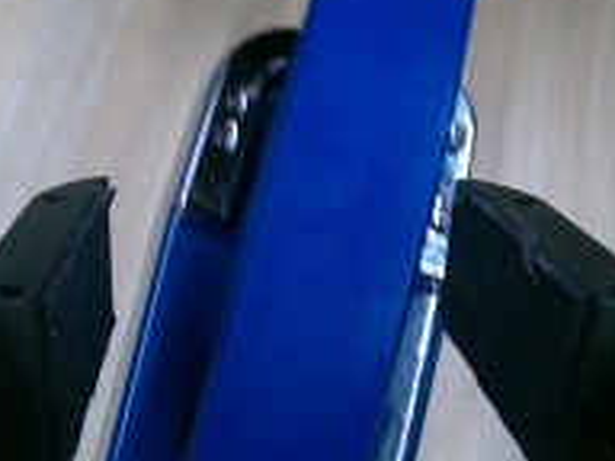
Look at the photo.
Out of the spot at column 168, row 296 and the spot at column 62, row 4, which is closer in?

the spot at column 168, row 296

For this image, determine the depth of the spot at column 132, row 209.

14.4 cm

Can you measure the spot at column 168, row 296 to the spot at column 139, row 302?

1.6 cm

